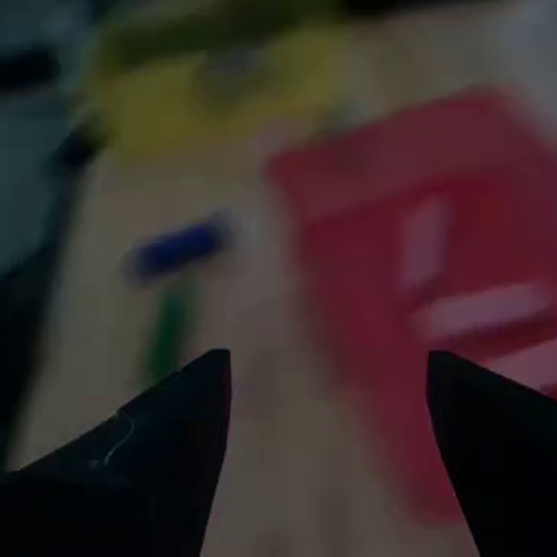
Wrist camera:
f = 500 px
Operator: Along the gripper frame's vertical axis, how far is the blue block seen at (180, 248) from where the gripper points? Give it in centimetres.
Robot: Down: 5.5 cm.
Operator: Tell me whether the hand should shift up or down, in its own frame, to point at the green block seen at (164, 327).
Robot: Down.
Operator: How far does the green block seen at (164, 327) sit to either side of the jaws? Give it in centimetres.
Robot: Left: 9.4 cm.
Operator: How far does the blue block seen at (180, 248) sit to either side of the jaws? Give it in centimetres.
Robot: Left: 9.0 cm.
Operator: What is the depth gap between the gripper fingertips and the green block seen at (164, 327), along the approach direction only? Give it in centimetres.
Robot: 21.8 cm.
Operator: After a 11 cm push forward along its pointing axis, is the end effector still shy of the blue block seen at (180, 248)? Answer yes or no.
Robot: Yes.
